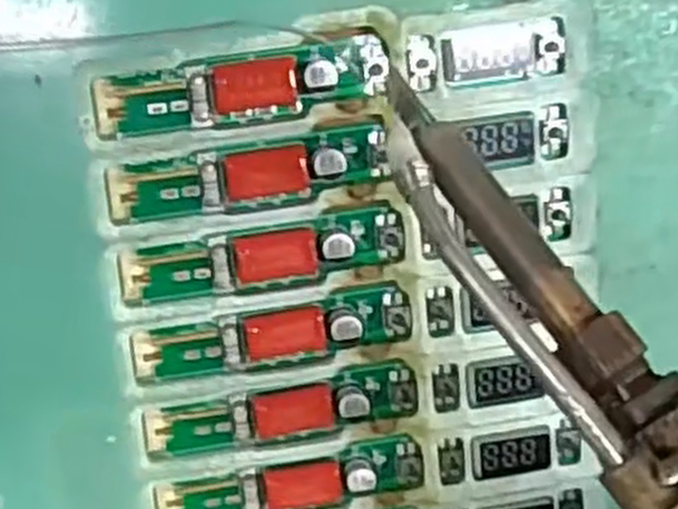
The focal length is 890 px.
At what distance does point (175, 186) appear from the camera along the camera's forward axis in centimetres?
17.4

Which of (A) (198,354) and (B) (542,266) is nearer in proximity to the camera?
(B) (542,266)

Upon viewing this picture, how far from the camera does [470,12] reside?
6.89 inches

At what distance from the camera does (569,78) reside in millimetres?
184

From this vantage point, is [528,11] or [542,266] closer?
[542,266]

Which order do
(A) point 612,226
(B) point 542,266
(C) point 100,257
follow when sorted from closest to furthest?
(B) point 542,266
(C) point 100,257
(A) point 612,226

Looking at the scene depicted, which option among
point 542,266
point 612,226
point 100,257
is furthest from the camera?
point 612,226

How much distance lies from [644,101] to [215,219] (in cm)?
8.8

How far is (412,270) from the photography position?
0.603 ft

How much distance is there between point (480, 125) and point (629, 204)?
0.116 feet

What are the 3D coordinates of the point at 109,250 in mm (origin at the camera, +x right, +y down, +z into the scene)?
(-45, -1, 170)

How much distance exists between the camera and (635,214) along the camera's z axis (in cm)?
19.1

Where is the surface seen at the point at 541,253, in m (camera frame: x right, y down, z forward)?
(0.032, 0.000, 0.150)

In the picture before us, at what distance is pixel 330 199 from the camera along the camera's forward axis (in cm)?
17.8

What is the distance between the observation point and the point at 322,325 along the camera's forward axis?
0.182 meters

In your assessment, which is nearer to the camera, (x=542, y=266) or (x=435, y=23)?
(x=542, y=266)

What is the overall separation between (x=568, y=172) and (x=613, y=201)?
0.011 m

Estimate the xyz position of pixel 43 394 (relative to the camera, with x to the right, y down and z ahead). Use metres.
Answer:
(-0.059, 0.028, 0.174)

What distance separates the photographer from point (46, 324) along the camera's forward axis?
171mm

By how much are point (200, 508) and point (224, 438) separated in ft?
0.056

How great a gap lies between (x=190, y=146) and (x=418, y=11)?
0.050 meters

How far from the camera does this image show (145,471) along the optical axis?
18.1 centimetres

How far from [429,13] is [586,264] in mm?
61
